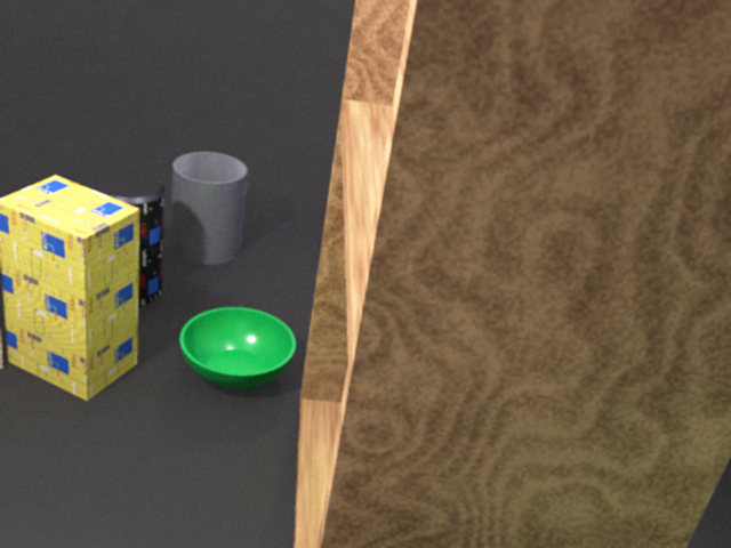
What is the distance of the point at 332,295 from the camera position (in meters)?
0.701

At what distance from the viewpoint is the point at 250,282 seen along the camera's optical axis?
93.1cm

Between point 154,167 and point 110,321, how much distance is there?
0.452 m

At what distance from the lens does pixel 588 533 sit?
0.411 meters

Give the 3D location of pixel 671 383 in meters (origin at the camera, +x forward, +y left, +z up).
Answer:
(0.365, -0.128, -0.046)

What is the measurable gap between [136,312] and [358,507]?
1.361ft

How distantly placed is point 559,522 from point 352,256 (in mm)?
159

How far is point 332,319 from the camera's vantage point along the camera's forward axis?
71.3cm

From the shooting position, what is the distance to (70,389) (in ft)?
2.423

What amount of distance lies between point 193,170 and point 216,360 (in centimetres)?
25.9

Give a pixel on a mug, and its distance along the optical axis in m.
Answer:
[207,207], 0.912 m

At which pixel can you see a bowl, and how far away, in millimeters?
[237,346], 822 millimeters

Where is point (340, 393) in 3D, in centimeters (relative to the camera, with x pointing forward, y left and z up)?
(75.3, 2.1, -10.3)

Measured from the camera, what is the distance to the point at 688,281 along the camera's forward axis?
13.33 inches

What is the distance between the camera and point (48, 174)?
107.4cm

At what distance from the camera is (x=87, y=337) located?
2.304ft

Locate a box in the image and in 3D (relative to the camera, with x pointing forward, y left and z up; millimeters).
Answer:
[70,284], at (683, 232, -9)

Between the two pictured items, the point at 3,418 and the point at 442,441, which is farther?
the point at 3,418

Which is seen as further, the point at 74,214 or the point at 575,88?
the point at 74,214

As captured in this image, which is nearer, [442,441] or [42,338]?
[442,441]
